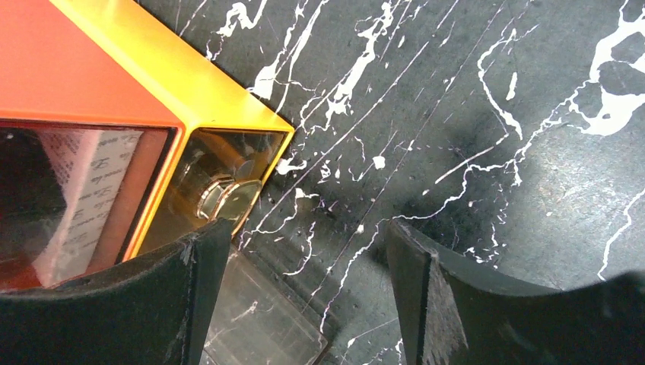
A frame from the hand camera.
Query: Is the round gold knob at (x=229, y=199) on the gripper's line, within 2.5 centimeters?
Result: No.
